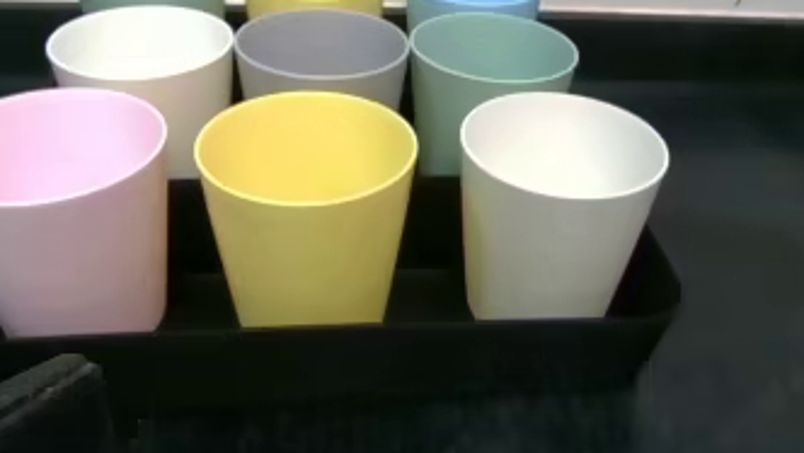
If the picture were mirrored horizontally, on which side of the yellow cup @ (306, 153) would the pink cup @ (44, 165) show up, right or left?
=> right
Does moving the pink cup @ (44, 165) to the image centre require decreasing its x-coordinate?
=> no
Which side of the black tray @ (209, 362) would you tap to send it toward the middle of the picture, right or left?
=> left
